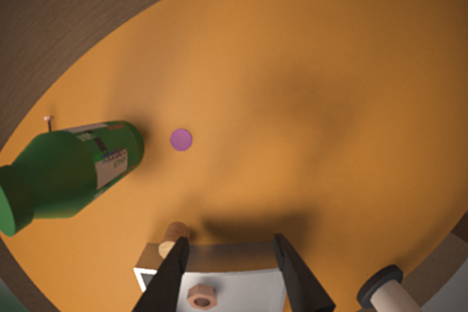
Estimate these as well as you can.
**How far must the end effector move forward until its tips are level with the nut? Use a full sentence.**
The along-axis distance from the fingertips to the nut works out to 2.3 cm.

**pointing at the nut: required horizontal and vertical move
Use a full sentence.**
Pointing the fingers straight at the nut calls for a shift of 3.1 cm left and 9.4 cm down.

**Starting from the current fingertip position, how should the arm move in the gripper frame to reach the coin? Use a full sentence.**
The three-part move needed to put the fingertips on the coin is 4.3 cm left, 7.7 cm up and 3.9 cm forward.

